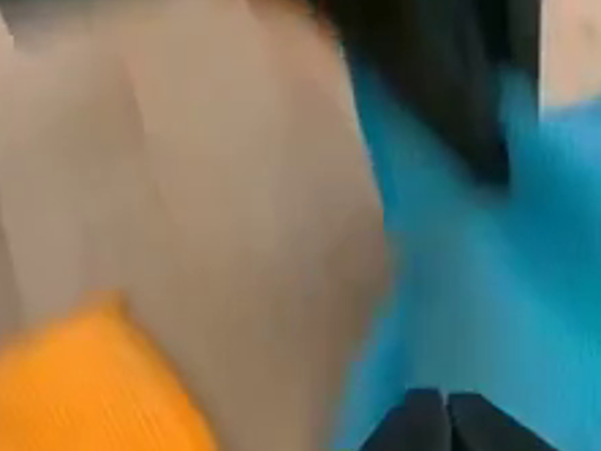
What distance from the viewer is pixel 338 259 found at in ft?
0.888

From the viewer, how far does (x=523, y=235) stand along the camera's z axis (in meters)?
0.207

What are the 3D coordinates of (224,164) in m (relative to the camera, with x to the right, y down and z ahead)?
(-0.023, -0.019, 0.285)

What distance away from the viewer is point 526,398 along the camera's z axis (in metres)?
0.187

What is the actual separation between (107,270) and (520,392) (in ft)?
0.408

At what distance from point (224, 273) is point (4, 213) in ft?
0.213

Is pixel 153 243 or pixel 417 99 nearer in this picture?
pixel 417 99

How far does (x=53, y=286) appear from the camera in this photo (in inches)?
9.79

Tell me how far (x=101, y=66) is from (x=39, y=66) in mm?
20

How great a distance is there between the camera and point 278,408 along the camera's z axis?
0.780 feet

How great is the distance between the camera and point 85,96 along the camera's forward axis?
0.959 feet

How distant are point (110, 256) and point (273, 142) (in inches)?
2.71

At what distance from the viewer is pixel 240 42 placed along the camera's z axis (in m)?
0.320

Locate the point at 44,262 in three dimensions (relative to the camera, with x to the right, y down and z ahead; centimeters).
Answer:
(-7.1, 1.1, 25.3)

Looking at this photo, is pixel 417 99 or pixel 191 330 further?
pixel 191 330

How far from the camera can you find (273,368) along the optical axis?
245mm

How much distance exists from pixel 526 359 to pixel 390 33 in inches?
3.09

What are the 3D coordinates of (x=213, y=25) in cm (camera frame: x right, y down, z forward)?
(-3.0, -7.1, 32.3)

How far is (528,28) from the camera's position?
21.2 centimetres

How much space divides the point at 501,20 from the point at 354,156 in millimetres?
98
